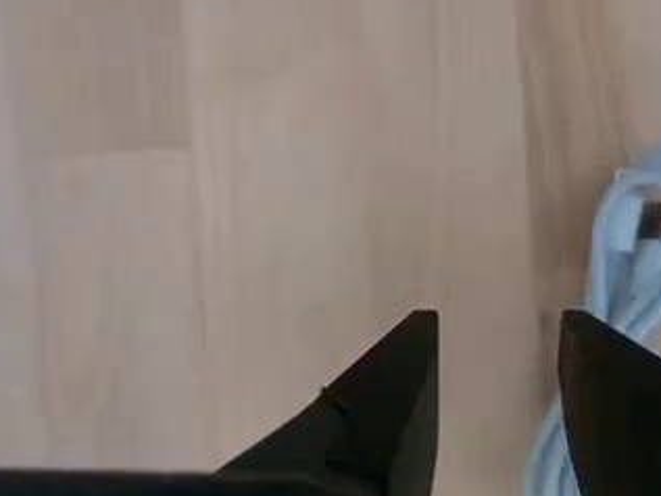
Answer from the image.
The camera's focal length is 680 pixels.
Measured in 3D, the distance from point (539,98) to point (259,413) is 12.1 cm.
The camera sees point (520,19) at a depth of 19.0 cm.
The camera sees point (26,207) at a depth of 19.8 cm.
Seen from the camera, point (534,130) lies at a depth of 19.1 cm.
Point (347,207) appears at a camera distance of 19.4 cm.
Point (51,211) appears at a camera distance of 19.8 cm.
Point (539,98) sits 19.1 cm from the camera.
